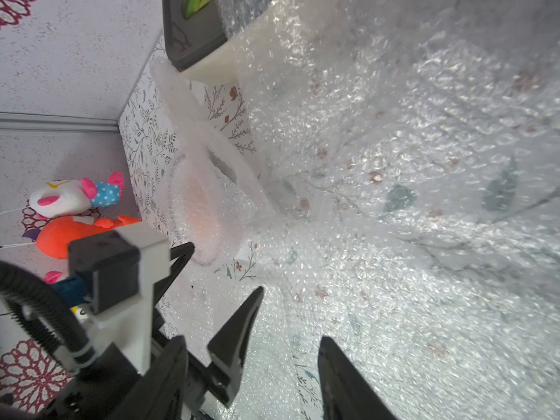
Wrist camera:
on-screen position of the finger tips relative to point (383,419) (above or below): above
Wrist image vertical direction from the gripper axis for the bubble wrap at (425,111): up
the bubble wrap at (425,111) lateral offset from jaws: right by 12.4 cm
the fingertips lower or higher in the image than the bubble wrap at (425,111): lower
